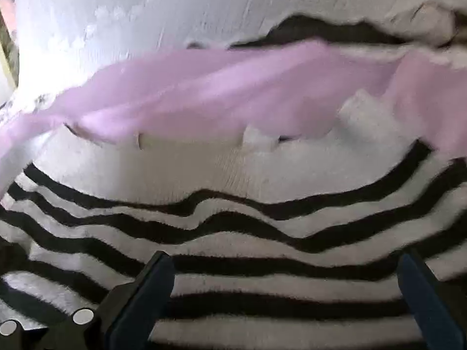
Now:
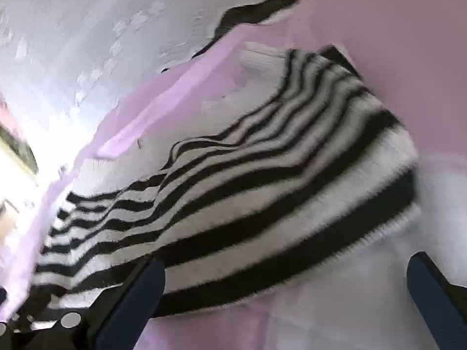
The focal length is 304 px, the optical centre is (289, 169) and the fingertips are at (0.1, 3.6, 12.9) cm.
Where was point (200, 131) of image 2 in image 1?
[240, 182]
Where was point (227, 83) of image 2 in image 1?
[284, 114]
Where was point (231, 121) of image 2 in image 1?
[295, 192]
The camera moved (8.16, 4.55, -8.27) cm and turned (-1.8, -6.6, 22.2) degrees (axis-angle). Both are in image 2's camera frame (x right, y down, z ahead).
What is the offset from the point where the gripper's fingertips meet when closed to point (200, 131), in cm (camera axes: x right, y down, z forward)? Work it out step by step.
Match in image 1: (240, 182)
Lens distortion: small
With the camera's turn undone = (240, 182) rotated by (1.8, 6.6, -22.2) degrees = (281, 183)
Parallax in x = 281 - 200 = 81 px
Pixels from centre = 281 - 289 = -8 px
Depth = (focal length * move right - pixels from centre * move ahead) / parallax = (304 * 8.16 - (-8) * (-8.27)) / 81 = (2480.64 - 66.16) / 81 = 2414.48 / 81 = 29.8 cm
Right of the camera: about -9.0 cm
Down from the camera: about -3.9 cm
Offset = (right, down, depth) - fingertips = (-9.0, -3.9, 29.8) - (0.1, 3.6, 12.9) = (-9.1, -7.5, 16.9) cm
Between the fingers? no
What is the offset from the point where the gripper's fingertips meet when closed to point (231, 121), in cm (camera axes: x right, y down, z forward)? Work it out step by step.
Match in image 1: (295, 192)
Lens distortion: small
With the camera's turn undone = (295, 192) rotated by (1.8, 6.6, -22.2) degrees = (336, 172)
Parallax in x = 336 - 231 = 105 px
Pixels from centre = 336 - 289 = 47 px
Depth = (focal length * move right - pixels from centre * move ahead) / parallax = (304 * 8.16 - 47 * (-8.27)) / 105 = (2480.64 - (-388.69)) / 105 = 2869.33 / 105 = 27.3 cm
Right of the camera = (x - centre x) * depth / focal length = (231 - 289) * 27.3 / 304 = -5.2 cm
Down from the camera = (y - centre y) * depth / focal length = (121 - 169) * 27.3 / 304 = -4.3 cm
Offset = (right, down, depth) - fingertips = (-5.2, -4.3, 27.3) - (0.1, 3.6, 12.9) = (-5.3, -7.9, 14.4) cm
Between the fingers? no
